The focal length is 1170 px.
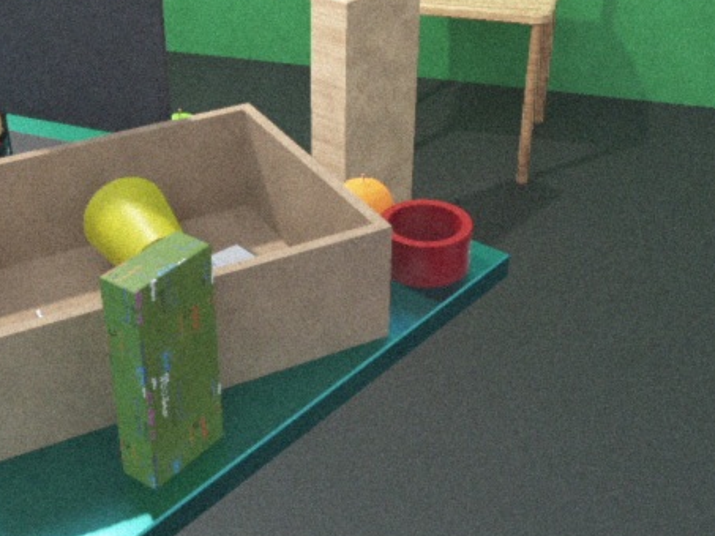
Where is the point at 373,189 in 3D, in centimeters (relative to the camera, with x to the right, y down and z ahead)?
(1.6, -8.2, 123.1)

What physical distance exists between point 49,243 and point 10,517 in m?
0.386

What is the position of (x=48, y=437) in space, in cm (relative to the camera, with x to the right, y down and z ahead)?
(-25.9, 14.2, 96.4)

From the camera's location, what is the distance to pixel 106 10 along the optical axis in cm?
120.6

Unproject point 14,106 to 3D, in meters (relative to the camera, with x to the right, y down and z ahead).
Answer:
(-0.388, -0.184, 1.314)

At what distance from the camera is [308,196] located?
3.803 feet

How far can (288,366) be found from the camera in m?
1.064

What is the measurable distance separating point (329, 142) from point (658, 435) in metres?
0.904

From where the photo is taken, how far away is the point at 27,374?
36.38 inches

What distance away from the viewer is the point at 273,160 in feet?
3.978

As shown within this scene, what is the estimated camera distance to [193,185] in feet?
4.148

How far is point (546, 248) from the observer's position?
2800 millimetres

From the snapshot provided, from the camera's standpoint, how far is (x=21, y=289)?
3.811 feet

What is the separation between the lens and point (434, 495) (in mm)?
2079
